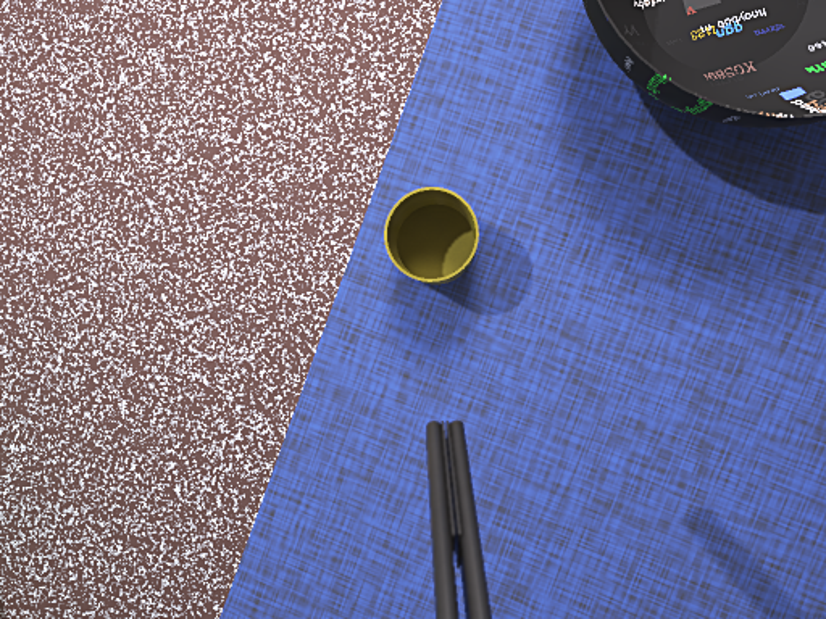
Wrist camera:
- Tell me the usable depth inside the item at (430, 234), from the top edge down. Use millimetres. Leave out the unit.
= 40
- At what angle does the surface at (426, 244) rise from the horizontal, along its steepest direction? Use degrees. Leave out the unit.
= 0
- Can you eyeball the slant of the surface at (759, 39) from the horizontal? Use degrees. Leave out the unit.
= 0
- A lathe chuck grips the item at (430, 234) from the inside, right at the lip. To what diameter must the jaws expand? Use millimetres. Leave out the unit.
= 51
